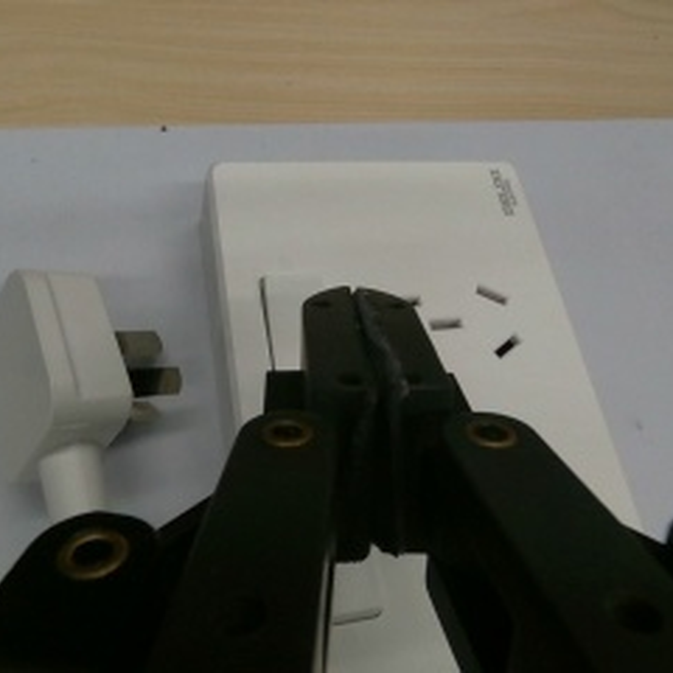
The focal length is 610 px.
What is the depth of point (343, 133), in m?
0.20
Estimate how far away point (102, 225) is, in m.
0.17
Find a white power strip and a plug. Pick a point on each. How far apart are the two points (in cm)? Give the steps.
White power strip: at (413, 231), depth ≈ 15.3 cm
Plug: at (60, 385), depth ≈ 10.8 cm
Difference in the image plane ≈ 7.9 cm
Depth difference = 15.3 − 10.8 = 4.5 cm
Straight-line distance = √(difference in the image plane² + depth difference²) = √(7.9² + 4.5²) = 9.1 cm
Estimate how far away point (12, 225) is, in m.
0.16
